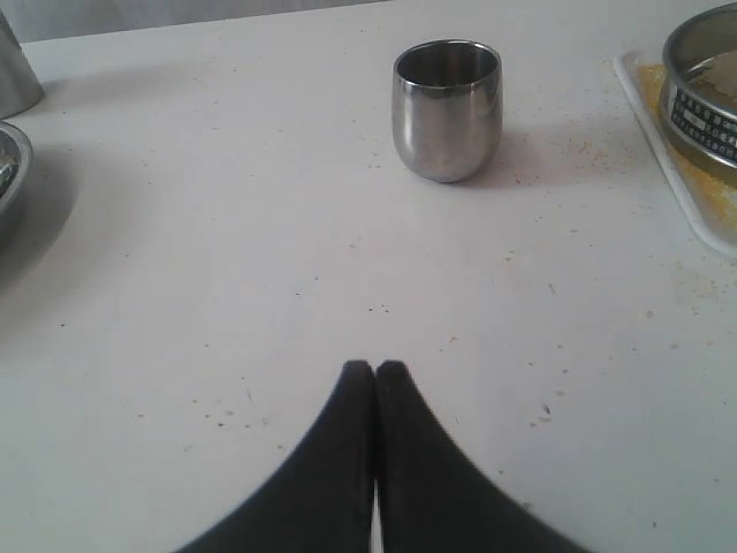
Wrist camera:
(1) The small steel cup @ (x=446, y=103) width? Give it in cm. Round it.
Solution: Approx. 7 cm
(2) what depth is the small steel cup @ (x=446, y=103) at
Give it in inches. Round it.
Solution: Approx. 13 in
